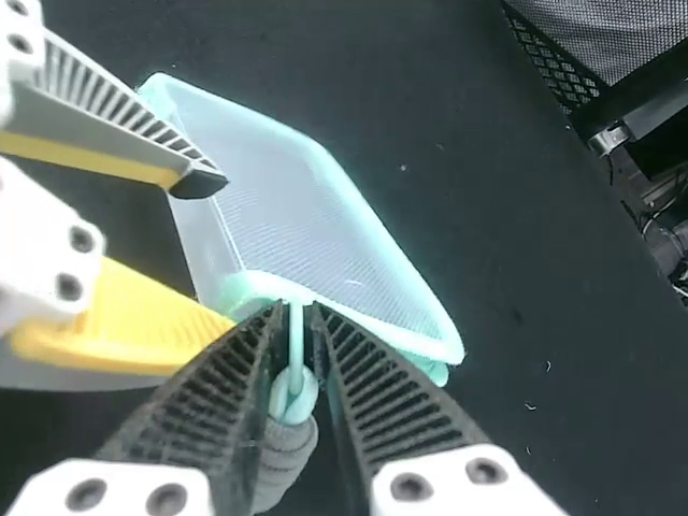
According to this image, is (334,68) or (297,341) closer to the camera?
(297,341)

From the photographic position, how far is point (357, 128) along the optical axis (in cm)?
35.8

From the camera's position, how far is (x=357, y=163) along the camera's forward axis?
34.9 cm

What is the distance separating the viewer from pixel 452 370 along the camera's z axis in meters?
0.33

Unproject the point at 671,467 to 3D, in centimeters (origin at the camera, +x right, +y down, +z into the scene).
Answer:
(24.0, 15.6, 36.1)

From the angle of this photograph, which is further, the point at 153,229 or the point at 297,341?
the point at 153,229

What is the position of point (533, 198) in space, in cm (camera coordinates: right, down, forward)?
(14.9, -4.9, 39.5)

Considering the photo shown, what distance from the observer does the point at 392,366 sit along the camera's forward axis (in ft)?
0.35

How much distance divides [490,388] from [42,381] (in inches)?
11.49

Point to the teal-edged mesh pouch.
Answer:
(312,226)

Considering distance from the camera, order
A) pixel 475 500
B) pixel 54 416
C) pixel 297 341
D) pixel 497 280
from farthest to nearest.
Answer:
pixel 497 280
pixel 54 416
pixel 297 341
pixel 475 500

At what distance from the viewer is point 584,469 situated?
1.106 feet

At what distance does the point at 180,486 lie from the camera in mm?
74

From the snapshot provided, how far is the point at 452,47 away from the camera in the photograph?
41.4 centimetres

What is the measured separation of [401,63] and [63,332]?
35.5 cm

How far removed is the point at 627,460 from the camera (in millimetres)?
350

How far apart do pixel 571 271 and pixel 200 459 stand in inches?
14.33

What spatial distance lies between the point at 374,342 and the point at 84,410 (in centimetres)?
20.7
